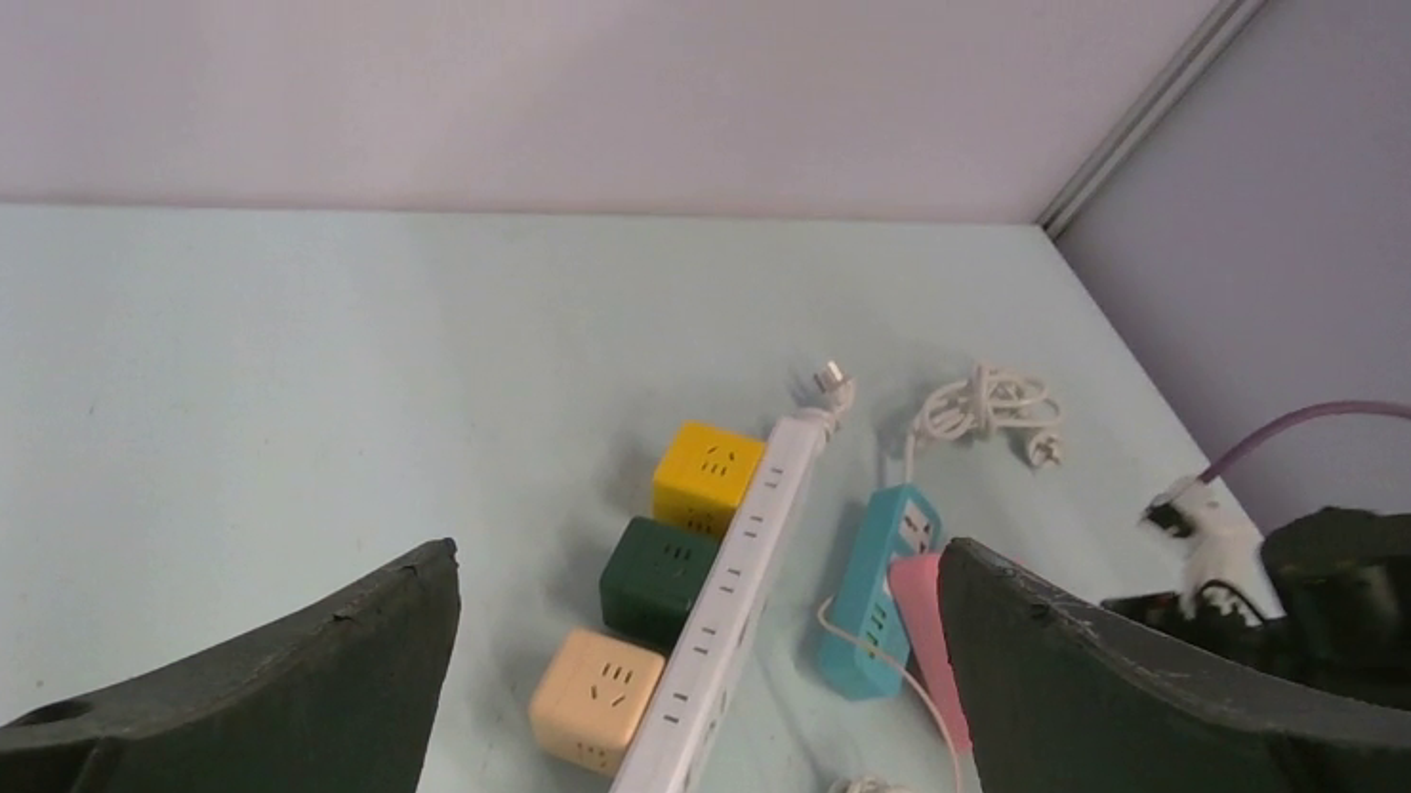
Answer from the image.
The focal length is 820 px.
Q: Which side of the cream cube socket is the midpoint between the pink power strip and the cream cube socket, left or right?
A: right
Q: Suppose the image were accidentally flipped horizontally. Would the cream cube socket then show up to the right or left of the pink power strip?
A: right
